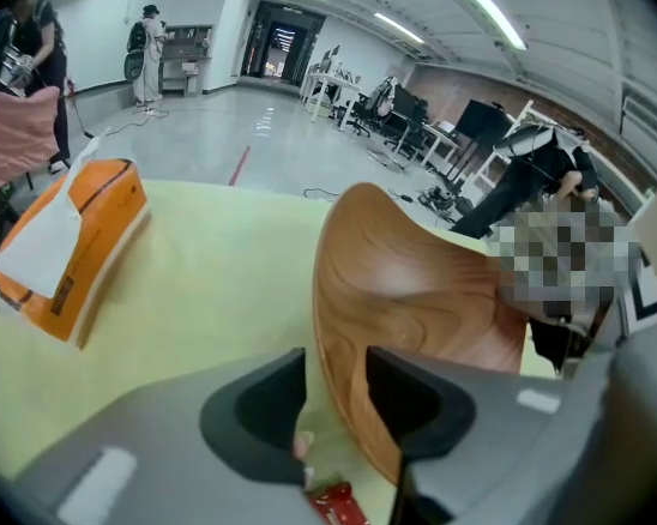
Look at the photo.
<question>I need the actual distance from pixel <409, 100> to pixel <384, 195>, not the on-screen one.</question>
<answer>106.9 inches</answer>
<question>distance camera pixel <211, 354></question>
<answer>4.4 inches</answer>
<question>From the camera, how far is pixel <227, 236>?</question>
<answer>6.9 inches</answer>
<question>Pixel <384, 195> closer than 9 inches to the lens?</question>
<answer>yes</answer>
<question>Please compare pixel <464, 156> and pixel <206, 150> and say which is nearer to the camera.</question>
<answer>pixel <206, 150></answer>
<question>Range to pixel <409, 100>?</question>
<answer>66.7 inches</answer>
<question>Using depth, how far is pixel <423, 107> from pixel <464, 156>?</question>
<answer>50.2 inches</answer>
